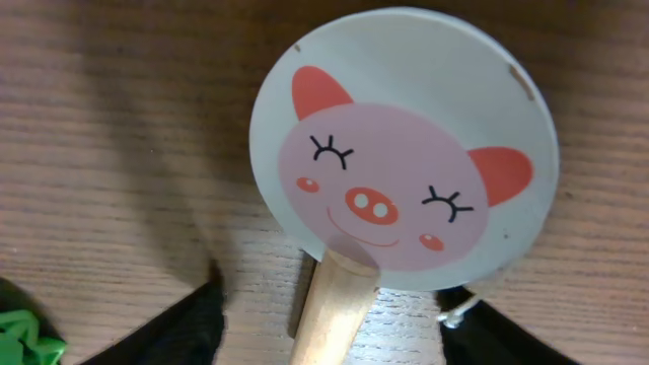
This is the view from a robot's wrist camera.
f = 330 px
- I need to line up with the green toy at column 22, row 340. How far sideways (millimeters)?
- Left 89 mm
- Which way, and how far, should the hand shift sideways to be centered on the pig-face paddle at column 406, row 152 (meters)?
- Right 0.013 m
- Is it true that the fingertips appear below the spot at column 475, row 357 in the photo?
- No
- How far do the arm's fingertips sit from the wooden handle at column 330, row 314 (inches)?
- 1.0 in
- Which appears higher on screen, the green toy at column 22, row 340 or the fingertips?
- The fingertips
